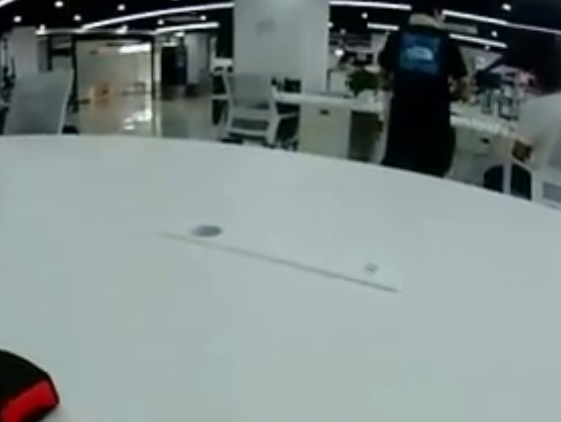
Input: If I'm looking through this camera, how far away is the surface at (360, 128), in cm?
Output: Around 345.2 centimeters.
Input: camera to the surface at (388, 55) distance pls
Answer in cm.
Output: Around 289.1 centimeters.
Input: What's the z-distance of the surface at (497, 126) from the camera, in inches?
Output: Around 122.5 inches.
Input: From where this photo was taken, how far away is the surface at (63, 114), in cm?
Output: Around 153.2 centimeters.
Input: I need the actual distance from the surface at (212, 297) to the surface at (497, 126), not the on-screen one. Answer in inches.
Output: Around 132.9 inches.
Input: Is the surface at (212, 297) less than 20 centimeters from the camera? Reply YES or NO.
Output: NO.
